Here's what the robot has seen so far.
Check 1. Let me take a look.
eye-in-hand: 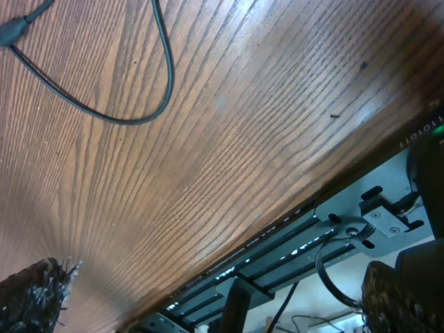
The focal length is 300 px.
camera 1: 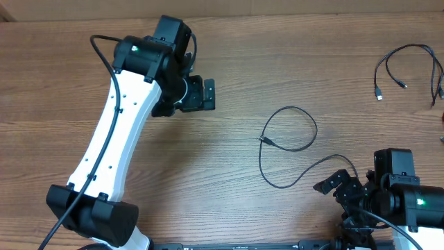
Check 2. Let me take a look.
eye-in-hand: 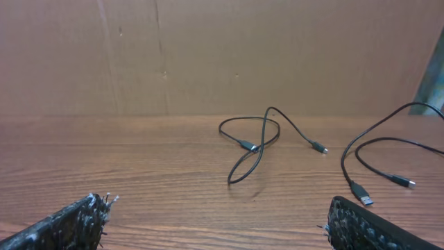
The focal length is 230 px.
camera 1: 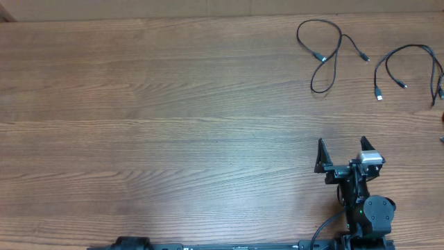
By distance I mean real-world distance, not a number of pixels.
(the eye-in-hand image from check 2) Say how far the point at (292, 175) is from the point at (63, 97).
65.0 centimetres
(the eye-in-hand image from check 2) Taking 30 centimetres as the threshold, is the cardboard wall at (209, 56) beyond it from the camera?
yep
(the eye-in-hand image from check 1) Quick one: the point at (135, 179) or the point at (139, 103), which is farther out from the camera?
the point at (135, 179)
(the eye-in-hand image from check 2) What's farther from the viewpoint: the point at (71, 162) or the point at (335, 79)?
the point at (335, 79)
